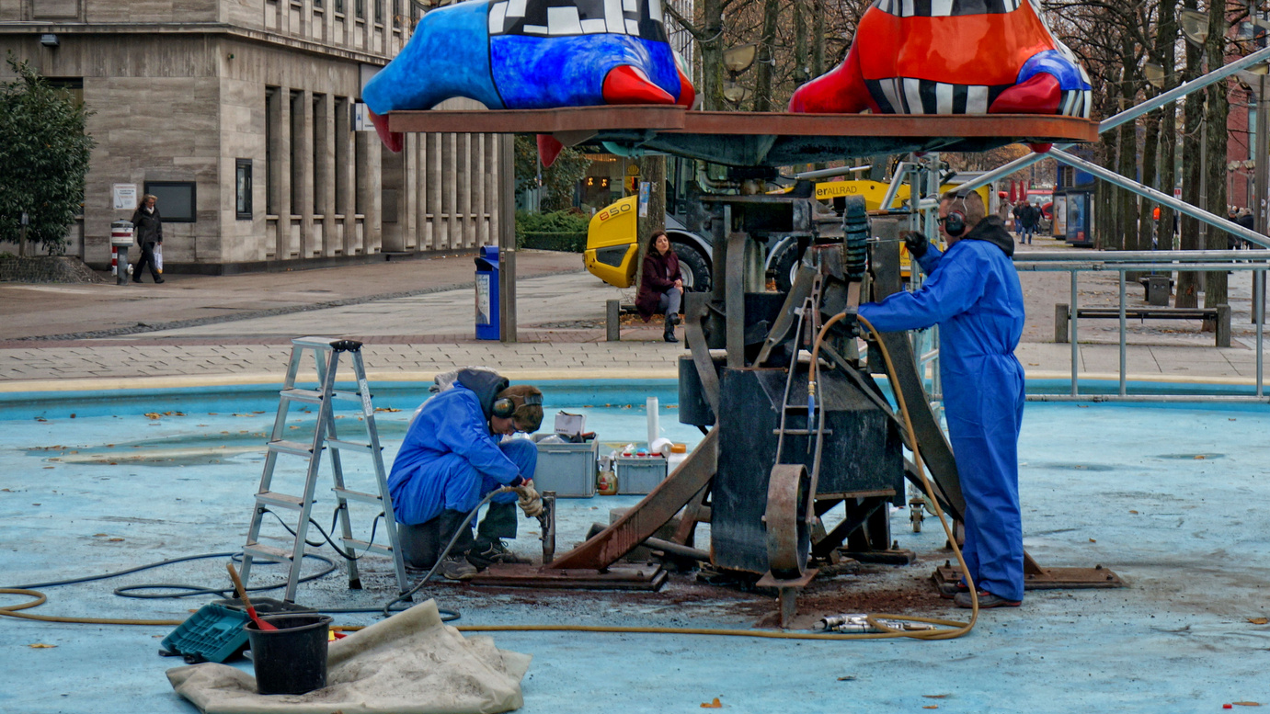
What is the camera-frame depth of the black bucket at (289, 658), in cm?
566.4
